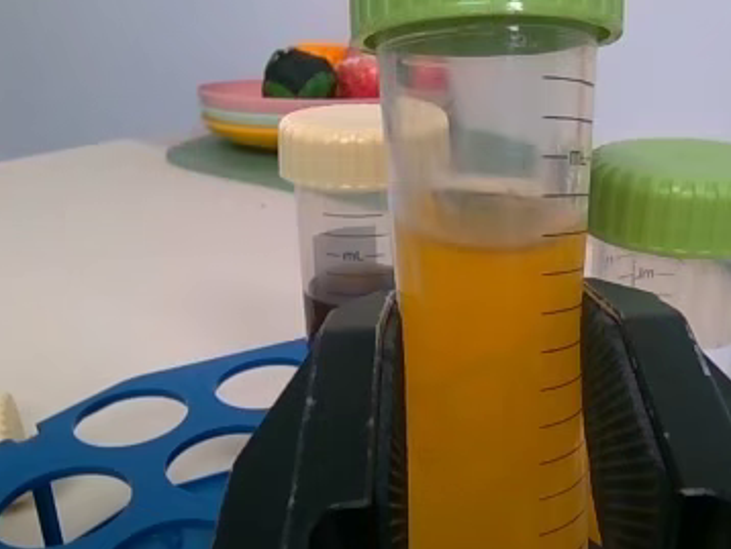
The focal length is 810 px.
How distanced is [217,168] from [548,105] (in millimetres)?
557

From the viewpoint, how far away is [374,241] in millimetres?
166

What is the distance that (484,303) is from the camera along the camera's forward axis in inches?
3.74

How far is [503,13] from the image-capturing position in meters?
0.083

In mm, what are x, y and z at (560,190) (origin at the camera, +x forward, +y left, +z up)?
(97, -24, 10)

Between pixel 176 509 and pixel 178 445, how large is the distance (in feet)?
0.079

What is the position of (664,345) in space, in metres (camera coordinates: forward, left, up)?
(0.083, -0.032, -0.008)

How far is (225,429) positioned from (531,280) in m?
0.112

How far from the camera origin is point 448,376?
3.82 inches

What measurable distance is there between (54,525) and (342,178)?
3.98 inches

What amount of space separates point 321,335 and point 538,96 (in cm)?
3.6

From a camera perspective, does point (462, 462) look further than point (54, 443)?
No

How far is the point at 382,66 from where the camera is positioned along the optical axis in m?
0.097

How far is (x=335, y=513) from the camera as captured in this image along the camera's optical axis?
0.208ft

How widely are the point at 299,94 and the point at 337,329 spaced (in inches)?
22.73

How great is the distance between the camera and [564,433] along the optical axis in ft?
0.333

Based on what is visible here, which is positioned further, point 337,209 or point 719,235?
point 337,209

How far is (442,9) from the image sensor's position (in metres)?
0.084

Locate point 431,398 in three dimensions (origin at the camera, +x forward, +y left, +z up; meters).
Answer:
(0.098, -0.008, -0.015)

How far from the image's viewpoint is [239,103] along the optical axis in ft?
2.024

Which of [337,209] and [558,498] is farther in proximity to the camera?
[337,209]
